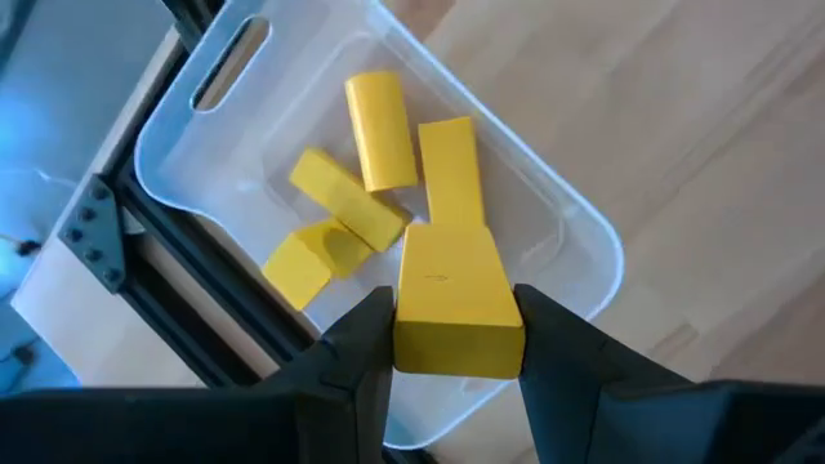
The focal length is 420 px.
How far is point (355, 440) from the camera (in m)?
0.060
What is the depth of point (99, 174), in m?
0.280
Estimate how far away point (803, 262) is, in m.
0.208
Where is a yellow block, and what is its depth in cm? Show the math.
Location: (374, 88)
Edges: (370, 73), (391, 187)
Apparent size = √((391 - 370)² + (187 - 73)²) = 116 px
Real size ≈ 6.0 cm
Depth = focal length × real size / apparent size = 420 × 6.0 / 116 = 21.7 cm
